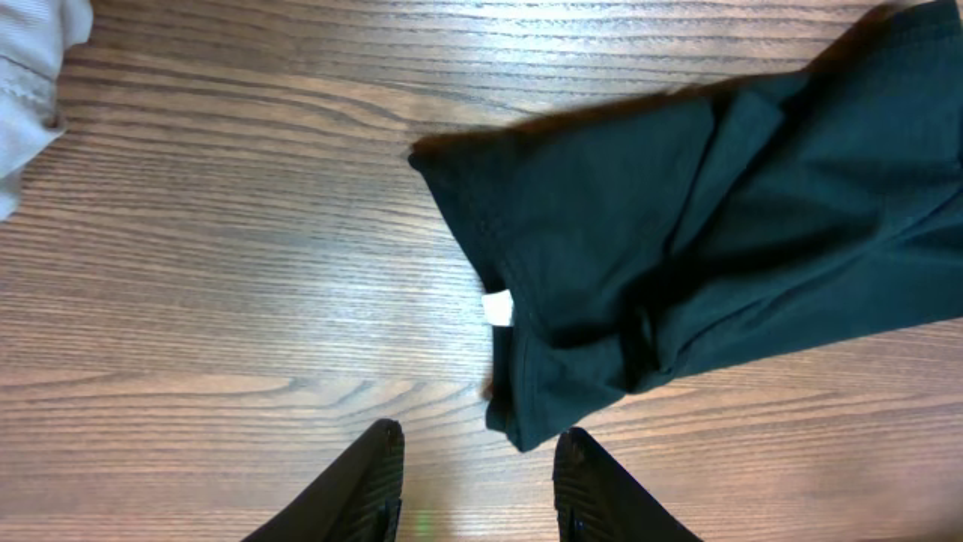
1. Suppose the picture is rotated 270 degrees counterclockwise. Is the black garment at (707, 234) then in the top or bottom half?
bottom
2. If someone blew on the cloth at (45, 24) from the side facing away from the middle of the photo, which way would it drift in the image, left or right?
right
